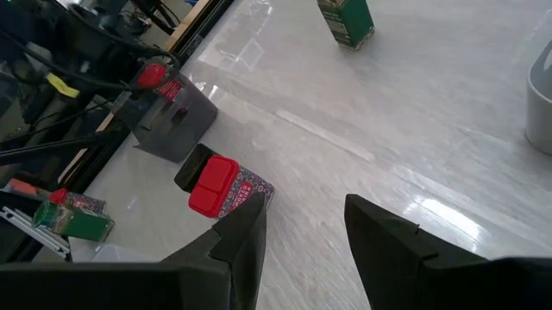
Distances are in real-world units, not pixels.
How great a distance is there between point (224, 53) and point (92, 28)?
0.910ft

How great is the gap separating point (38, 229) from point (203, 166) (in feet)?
1.83

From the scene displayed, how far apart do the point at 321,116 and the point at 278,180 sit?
0.10 metres

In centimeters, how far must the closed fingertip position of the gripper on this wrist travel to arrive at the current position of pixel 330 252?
20.1

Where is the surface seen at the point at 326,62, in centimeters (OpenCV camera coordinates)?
(6.9, -14.4, 42.5)

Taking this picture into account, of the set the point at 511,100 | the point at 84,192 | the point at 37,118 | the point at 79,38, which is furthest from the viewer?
the point at 37,118

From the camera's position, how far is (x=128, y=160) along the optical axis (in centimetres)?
61.8

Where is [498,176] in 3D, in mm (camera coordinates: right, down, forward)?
(190, 18, 242)

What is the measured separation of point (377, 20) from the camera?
40.9 cm

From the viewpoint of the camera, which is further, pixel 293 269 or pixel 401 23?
pixel 401 23

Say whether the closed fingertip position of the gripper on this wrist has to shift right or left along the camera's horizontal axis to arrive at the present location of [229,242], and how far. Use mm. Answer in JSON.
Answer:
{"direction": "left", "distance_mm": 23}

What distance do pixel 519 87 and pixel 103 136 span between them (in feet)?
2.54

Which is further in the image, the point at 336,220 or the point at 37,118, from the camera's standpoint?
the point at 37,118

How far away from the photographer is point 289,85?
44.5cm

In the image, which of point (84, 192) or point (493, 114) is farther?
point (84, 192)

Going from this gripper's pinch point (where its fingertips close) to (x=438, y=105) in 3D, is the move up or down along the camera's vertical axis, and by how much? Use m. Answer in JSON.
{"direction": "up", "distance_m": 0.074}

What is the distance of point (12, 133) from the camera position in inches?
40.40

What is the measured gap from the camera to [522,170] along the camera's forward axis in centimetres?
23.5

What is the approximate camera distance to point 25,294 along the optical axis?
36mm

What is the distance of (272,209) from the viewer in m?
0.35

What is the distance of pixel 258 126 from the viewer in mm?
438

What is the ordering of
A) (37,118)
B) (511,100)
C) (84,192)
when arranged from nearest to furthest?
1. (511,100)
2. (84,192)
3. (37,118)

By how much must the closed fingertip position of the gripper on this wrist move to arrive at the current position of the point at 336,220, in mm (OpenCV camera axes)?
(50, 50, 192)

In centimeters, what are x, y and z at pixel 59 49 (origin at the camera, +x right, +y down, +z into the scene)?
(-30.5, -14.8, 38.1)

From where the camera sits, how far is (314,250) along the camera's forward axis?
299 mm

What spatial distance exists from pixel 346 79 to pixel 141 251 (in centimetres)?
41.4

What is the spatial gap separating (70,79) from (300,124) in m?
0.34
